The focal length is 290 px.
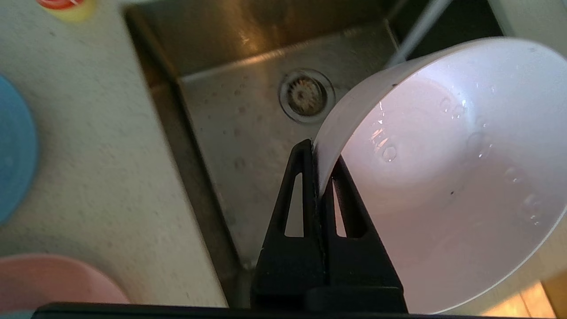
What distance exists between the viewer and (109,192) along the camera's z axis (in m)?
0.296

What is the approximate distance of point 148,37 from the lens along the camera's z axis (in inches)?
15.33

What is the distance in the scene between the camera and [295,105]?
1.884 feet

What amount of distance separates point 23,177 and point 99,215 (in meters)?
0.081

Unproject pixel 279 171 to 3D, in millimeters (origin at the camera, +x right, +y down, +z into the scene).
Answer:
(-7, 15, 555)

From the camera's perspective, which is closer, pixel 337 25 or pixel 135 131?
pixel 135 131

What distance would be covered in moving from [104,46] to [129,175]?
5.88 inches

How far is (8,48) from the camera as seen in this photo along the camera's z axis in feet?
0.994

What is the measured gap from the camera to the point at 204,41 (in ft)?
1.524

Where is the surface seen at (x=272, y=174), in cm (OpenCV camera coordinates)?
(-2.1, 2.1, 55.2)

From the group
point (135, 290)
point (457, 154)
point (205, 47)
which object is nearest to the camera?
point (457, 154)

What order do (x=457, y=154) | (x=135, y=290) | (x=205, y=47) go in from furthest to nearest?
(x=205, y=47) > (x=135, y=290) > (x=457, y=154)

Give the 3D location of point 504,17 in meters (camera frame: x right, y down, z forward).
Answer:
(0.305, -0.201, 0.387)

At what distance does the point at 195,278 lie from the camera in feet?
0.998

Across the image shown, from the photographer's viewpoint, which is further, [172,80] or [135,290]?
[172,80]

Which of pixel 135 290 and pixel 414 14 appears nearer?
pixel 135 290

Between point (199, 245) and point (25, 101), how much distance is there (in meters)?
0.230

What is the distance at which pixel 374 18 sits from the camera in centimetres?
59.7

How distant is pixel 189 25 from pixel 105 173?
247 millimetres

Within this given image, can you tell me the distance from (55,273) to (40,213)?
0.062 m

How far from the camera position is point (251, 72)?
0.566 meters

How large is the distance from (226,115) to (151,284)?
33.5 centimetres

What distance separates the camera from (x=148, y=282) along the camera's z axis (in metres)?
0.294
